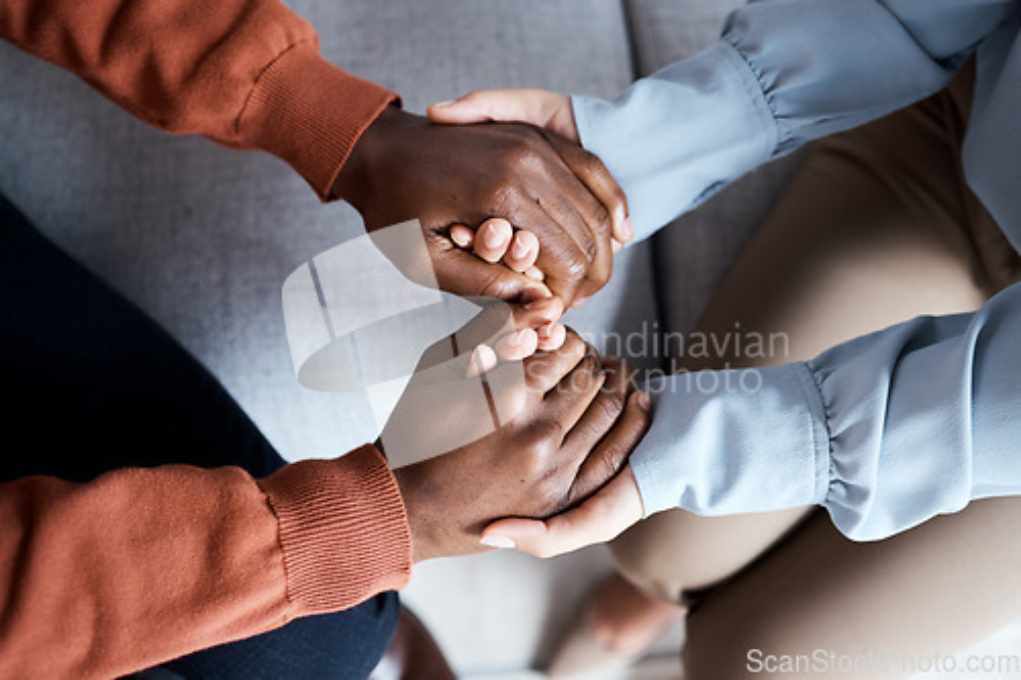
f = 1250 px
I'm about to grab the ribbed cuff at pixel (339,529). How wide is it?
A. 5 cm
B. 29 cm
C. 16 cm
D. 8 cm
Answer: D.
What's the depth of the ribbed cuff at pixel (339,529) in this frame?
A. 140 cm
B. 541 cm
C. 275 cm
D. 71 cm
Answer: D.
